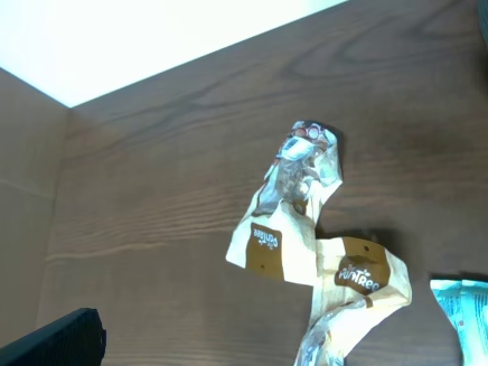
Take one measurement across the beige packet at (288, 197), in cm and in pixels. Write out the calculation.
Physical size: about 22.6 cm
Endpoints: (268, 276), (309, 121)
Apparent size = sqrt((309 - 268)^2 + (276 - 121)^2) = 160 px
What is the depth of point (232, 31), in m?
0.63
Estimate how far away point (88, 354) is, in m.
0.10
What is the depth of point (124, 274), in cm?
60.2
